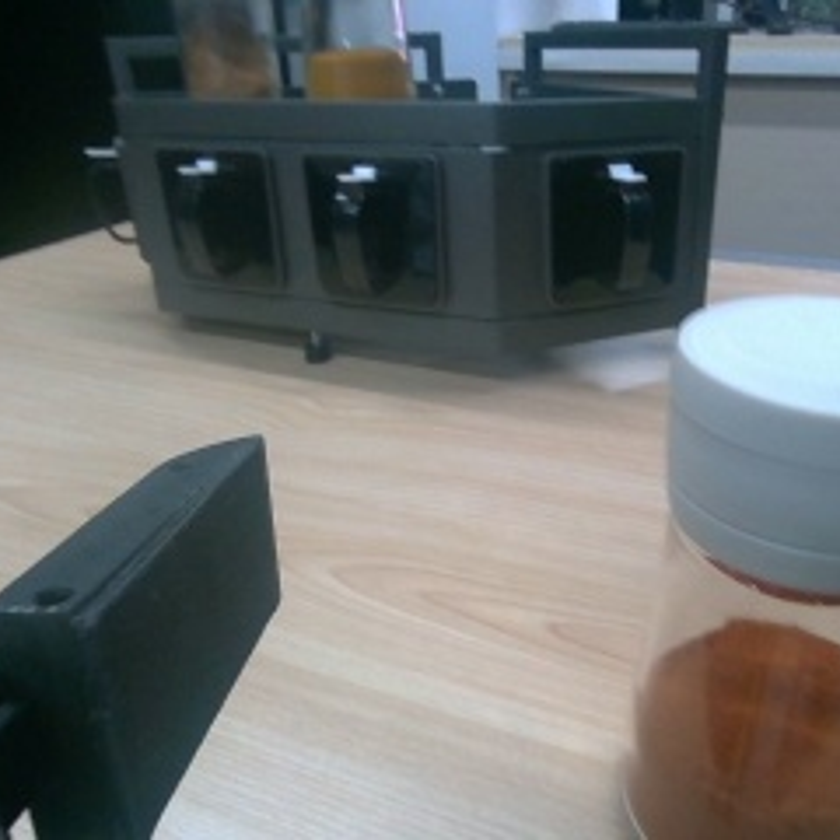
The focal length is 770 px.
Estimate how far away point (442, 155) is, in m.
0.440
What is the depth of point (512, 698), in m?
0.271
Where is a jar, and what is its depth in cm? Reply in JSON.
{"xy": [355, 43], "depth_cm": 48.6}
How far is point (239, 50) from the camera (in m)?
0.523
